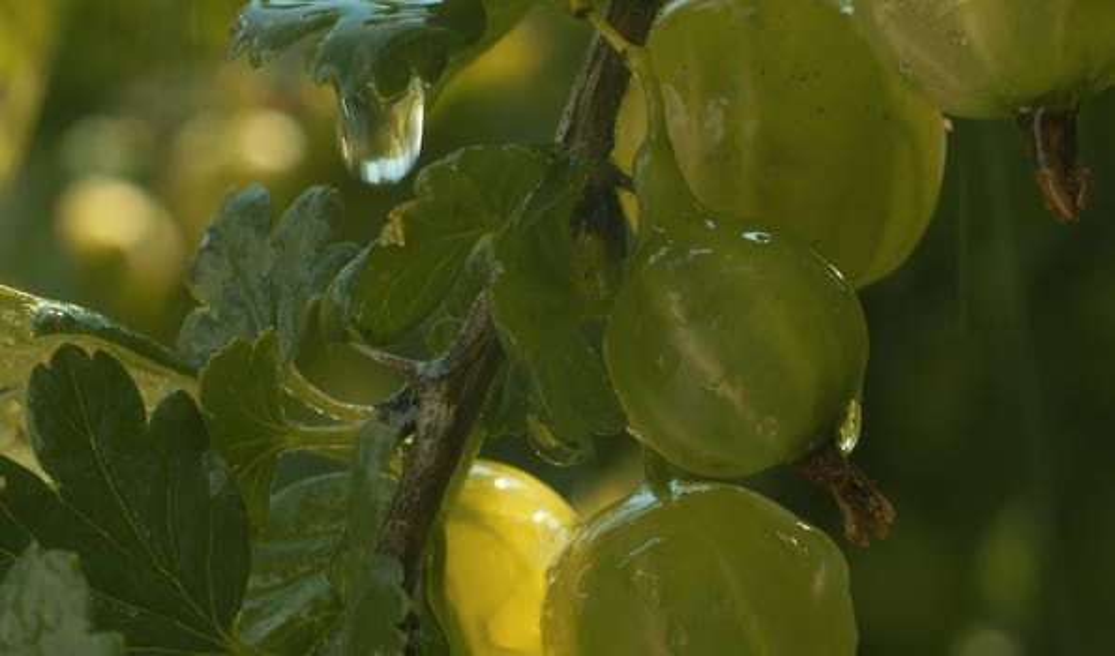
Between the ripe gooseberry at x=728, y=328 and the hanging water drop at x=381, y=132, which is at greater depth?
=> My answer is the hanging water drop.
